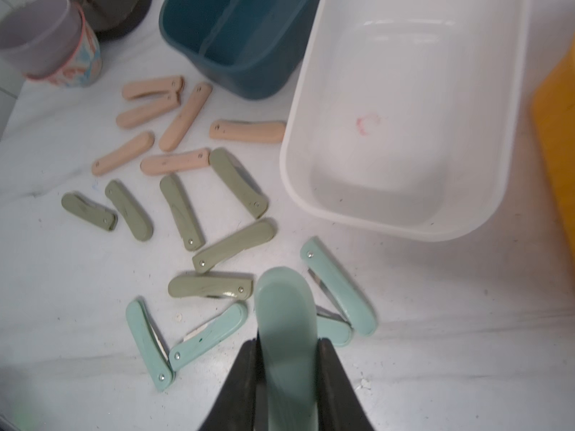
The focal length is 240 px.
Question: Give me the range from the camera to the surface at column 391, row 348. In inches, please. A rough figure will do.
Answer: 9 inches from the camera.

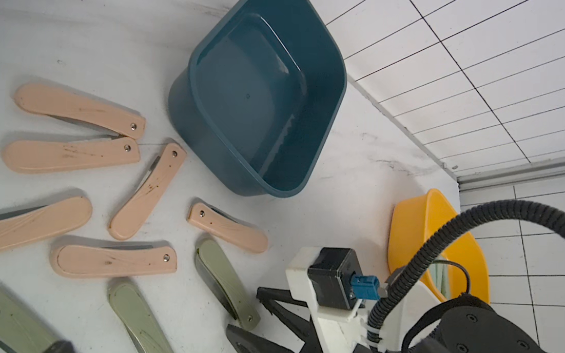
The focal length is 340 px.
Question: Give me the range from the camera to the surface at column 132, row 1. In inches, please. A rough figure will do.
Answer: 12 inches from the camera.

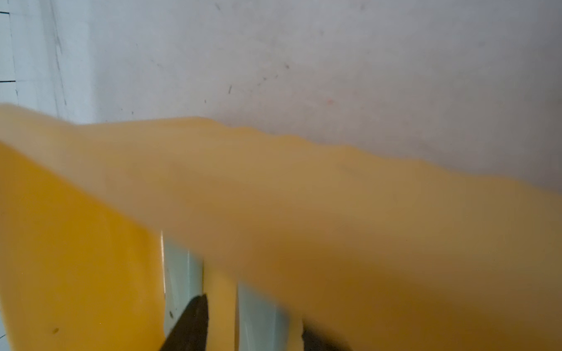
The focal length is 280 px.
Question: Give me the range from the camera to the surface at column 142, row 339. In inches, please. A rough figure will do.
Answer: 5 inches from the camera.

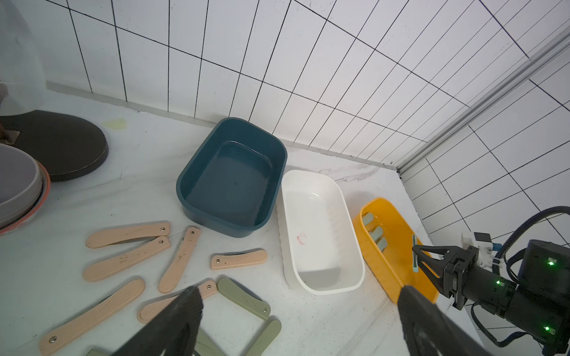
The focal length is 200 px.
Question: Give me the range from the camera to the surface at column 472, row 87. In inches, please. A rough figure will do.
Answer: 23 inches from the camera.

